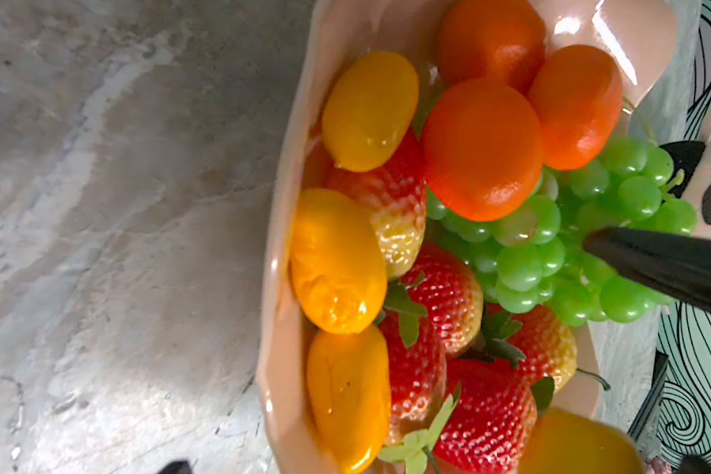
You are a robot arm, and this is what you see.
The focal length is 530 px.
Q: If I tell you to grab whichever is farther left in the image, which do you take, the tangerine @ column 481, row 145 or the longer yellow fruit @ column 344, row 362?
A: The longer yellow fruit.
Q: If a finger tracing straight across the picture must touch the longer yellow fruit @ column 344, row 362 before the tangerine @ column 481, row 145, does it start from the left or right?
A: Left.
